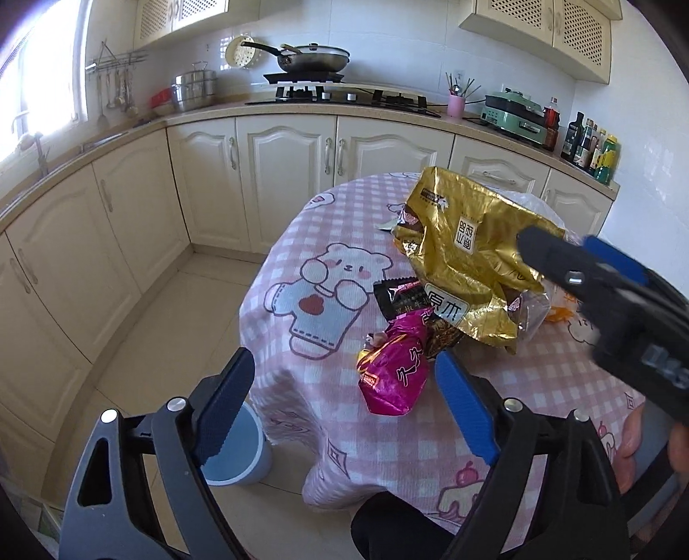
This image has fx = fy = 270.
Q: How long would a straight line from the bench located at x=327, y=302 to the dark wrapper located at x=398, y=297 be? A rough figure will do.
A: 6cm
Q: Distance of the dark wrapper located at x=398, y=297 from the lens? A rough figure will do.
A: 21cm from the camera.
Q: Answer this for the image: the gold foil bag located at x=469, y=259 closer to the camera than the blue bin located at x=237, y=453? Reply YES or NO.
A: YES
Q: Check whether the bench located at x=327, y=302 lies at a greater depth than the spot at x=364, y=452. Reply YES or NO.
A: YES
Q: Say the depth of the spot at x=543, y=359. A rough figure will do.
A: Estimated at 18cm.
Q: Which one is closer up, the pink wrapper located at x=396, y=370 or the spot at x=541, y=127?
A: The pink wrapper located at x=396, y=370 is nearer.
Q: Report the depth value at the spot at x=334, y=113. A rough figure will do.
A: The spot at x=334, y=113 sits about 79cm away.
